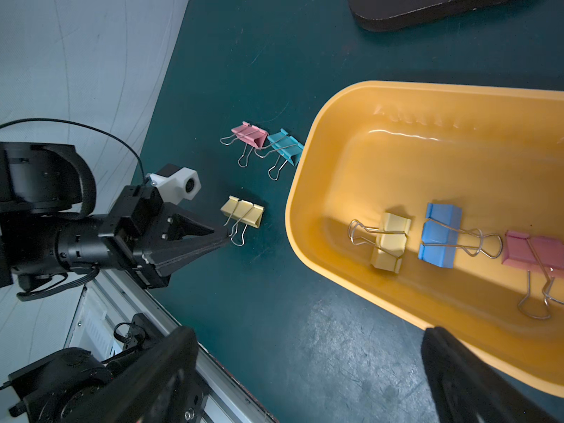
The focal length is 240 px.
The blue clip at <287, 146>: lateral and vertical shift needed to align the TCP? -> Left 2.3 cm and up 1.2 cm
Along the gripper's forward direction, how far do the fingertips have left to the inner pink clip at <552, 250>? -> 8.7 cm
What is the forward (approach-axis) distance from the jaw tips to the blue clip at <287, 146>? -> 26.5 cm
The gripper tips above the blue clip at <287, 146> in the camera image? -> No
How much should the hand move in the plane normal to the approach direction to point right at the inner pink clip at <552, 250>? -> Right 19.0 cm and down 2.1 cm
